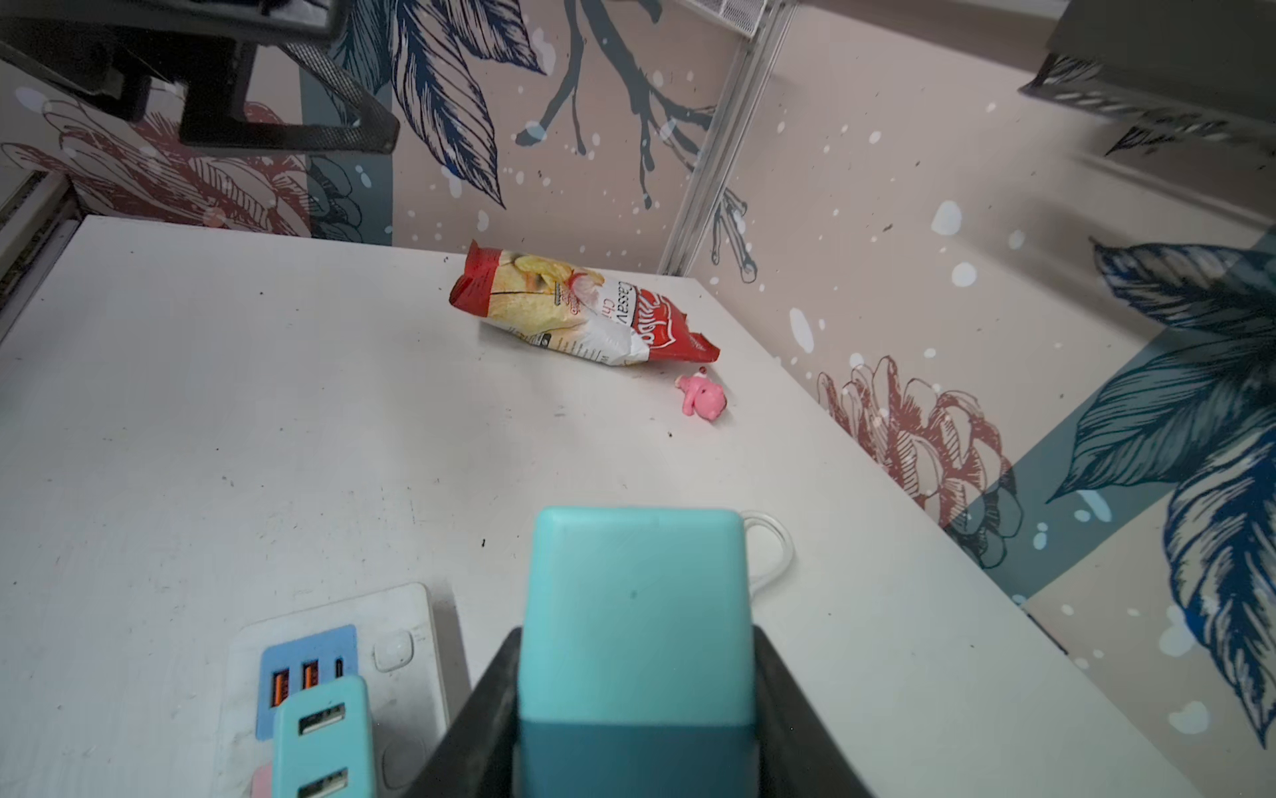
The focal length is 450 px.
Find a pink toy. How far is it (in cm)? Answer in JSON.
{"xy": [706, 397], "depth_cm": 46.1}
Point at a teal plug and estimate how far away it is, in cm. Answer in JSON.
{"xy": [321, 719], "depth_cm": 14.9}
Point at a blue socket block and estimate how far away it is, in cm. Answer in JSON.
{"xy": [329, 646], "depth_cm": 19.9}
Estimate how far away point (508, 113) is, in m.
0.56
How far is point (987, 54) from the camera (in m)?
0.45
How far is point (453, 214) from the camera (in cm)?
60.9
